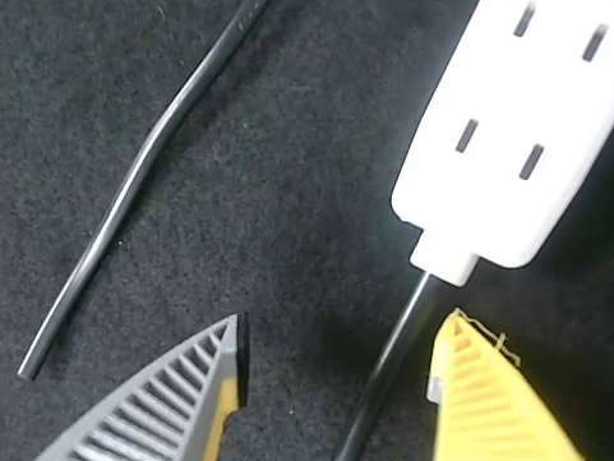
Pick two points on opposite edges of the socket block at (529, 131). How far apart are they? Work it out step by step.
True size: about 3.0 cm
Edges: (436, 85), (591, 163)
Size in pixels = sqrt((591 - 436)^2 + (163 - 85)^2) = 174 px
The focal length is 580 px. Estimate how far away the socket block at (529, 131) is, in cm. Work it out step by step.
Distance from the camera = focal length * true size / size in pixels = 580 * 3.0 / 174 = 10.0 cm
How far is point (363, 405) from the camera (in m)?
0.130
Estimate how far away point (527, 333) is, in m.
0.119
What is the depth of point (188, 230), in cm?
14.5
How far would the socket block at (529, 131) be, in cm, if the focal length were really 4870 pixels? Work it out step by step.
Distance from the camera = focal length * true size / size in pixels = 4870 * 3.0 / 174 = 84.0 cm
